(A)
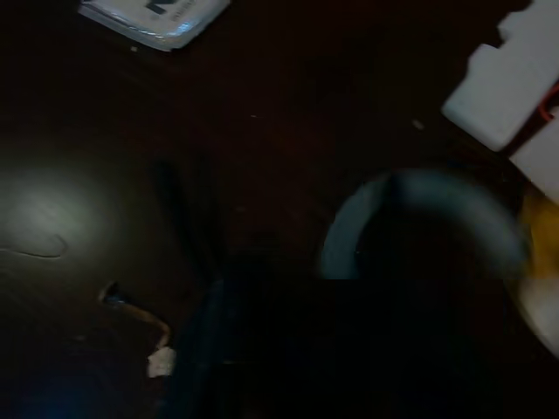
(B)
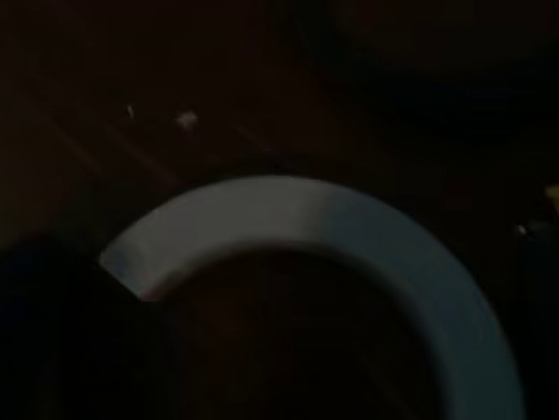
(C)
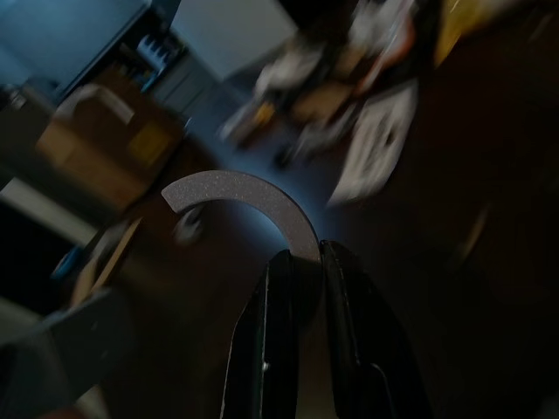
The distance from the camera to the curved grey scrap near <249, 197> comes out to 11 centimeters.
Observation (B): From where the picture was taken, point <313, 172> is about 11 centimeters away.
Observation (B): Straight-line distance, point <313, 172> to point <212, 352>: 3 centimeters.
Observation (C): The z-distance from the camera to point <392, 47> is 30 centimeters.
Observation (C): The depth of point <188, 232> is 42 centimeters.
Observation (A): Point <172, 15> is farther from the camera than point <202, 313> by 7 centimeters.
